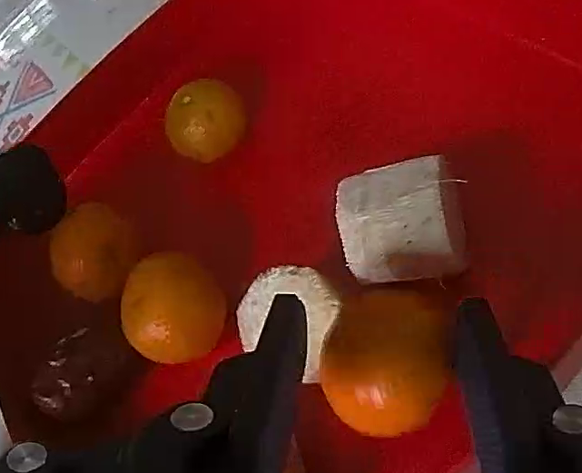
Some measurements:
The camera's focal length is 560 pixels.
the orange seen at (385, 371) vs point (86, 420) farther: Point (86, 420)
deeper of point (458, 252) and point (259, 359): Point (458, 252)
depth at point (486, 200): 0.163 metres
camera depth of point (96, 83): 0.248 metres
distance from camera to point (281, 358): 0.105 metres
lens-to-point (96, 470) distance: 0.078 metres
